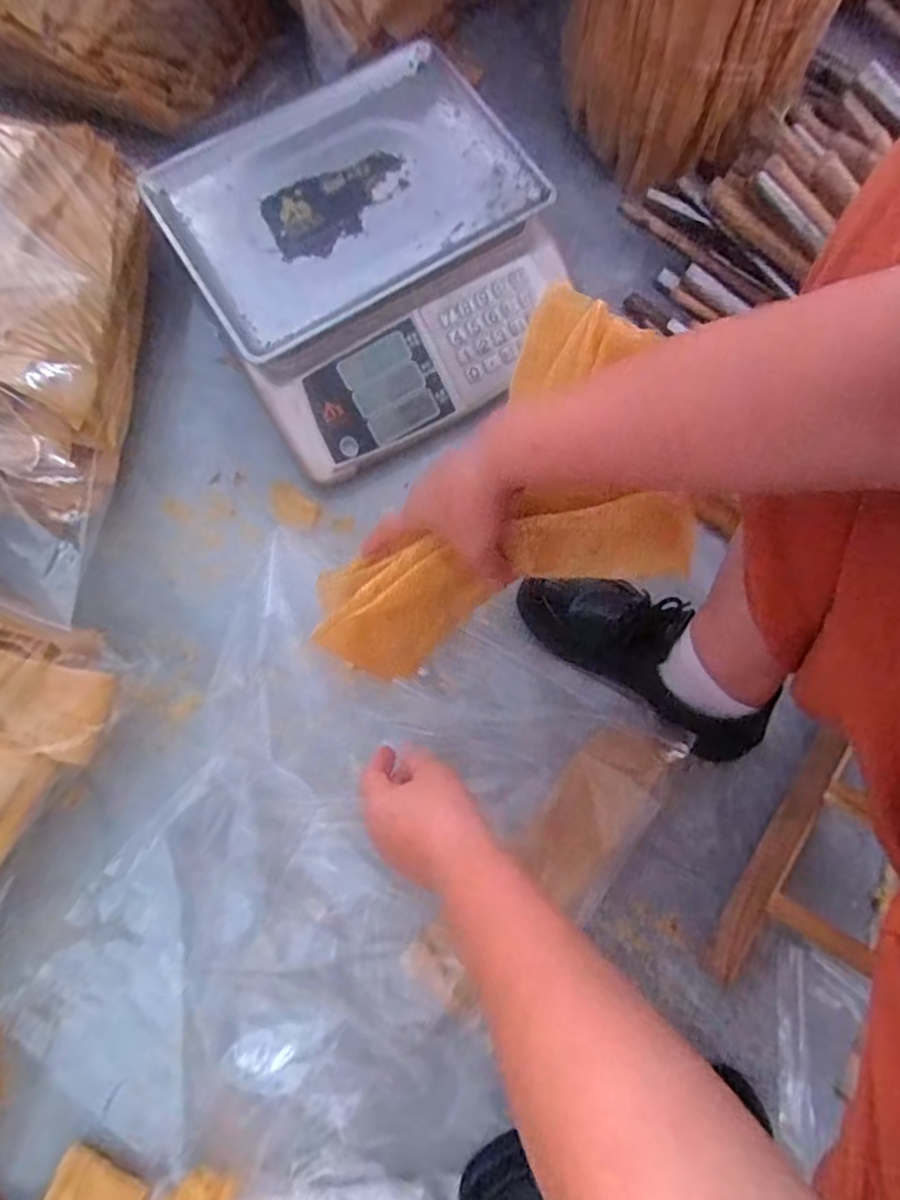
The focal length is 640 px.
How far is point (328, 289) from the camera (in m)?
0.61
